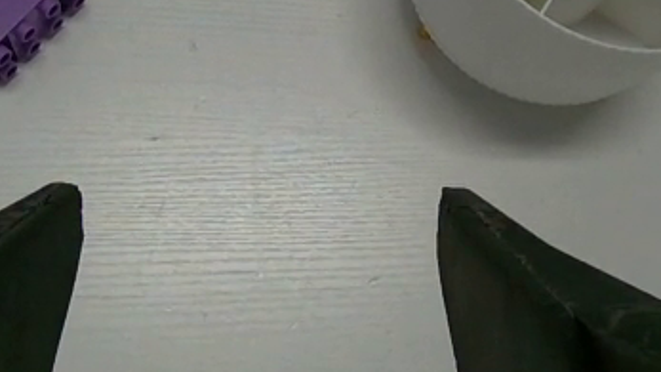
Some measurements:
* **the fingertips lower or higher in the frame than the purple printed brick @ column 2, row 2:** lower
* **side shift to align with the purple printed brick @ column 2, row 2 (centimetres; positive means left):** 12
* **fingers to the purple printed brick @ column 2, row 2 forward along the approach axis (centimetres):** 17
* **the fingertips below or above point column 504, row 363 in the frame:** above
